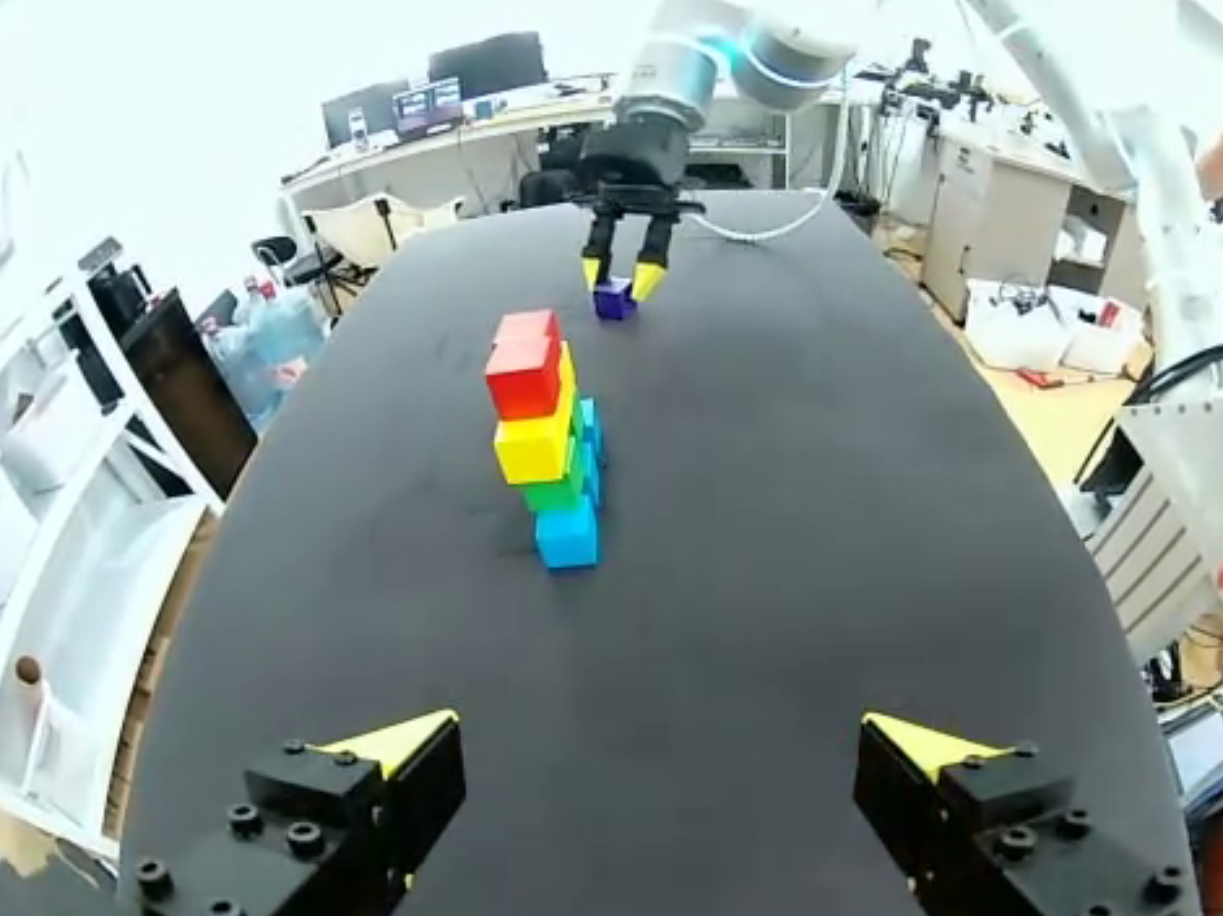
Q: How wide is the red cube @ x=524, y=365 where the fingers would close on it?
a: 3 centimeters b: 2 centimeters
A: a
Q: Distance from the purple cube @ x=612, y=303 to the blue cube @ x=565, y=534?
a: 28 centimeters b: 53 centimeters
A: a
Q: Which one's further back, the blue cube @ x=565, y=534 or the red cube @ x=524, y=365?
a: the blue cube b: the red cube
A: a
